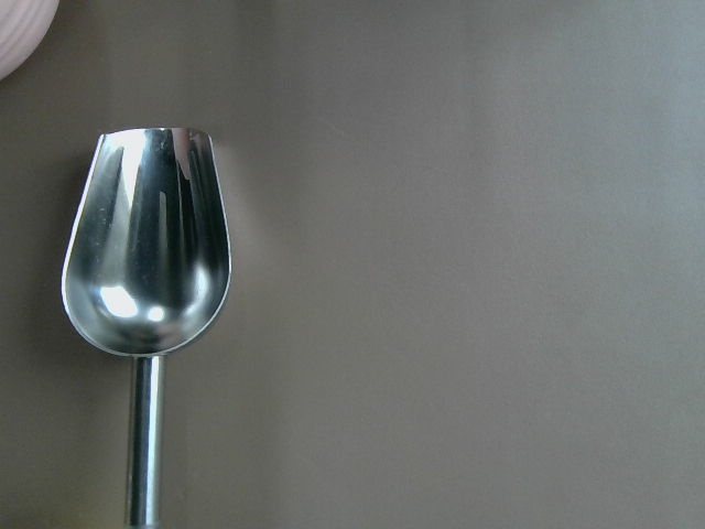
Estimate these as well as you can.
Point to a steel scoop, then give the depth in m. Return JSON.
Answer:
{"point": [150, 258], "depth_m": 0.31}
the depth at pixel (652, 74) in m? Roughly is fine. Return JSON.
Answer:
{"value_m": 0.34}
